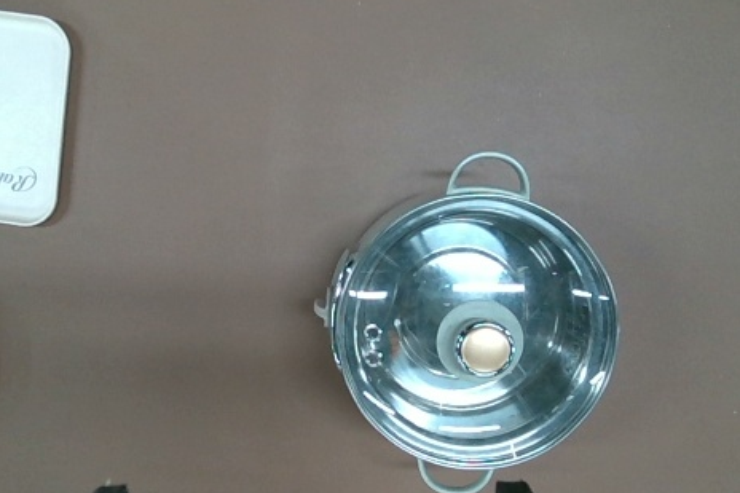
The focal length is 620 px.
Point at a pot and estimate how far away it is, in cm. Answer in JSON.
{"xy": [469, 310], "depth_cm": 50.2}
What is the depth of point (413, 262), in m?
0.605
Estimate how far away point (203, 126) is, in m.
0.655
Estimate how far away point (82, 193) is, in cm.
66.7
